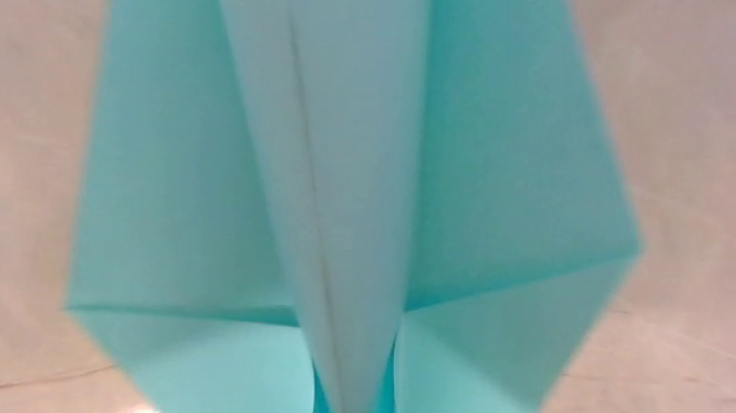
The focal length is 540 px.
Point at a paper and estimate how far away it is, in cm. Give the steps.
Pixel: (356, 237)
Edge pixels: (74, 261), (629, 261)
Span in pixels = 629 − 74 = 555 px
Real span ≈ 13.2 cm
Distance = focal length × real span ÷ span in pixels = 540 × 13.2 ÷ 555 = 12.8 cm
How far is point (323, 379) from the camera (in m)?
0.134
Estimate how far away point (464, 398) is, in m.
0.133
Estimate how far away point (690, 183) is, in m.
0.119
